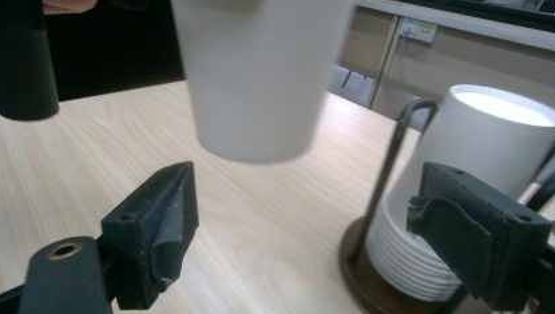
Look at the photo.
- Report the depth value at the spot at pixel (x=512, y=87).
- 126.0 cm.
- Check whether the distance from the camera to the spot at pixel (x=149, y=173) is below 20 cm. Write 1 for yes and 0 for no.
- 0
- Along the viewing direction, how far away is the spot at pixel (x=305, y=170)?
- 32.9 cm.
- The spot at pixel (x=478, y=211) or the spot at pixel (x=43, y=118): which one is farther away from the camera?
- The spot at pixel (x=43, y=118).
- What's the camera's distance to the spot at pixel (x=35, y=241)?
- 21.4 cm.
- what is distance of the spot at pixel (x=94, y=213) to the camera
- 24.3 cm.
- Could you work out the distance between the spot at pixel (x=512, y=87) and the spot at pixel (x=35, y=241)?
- 164.2 cm.
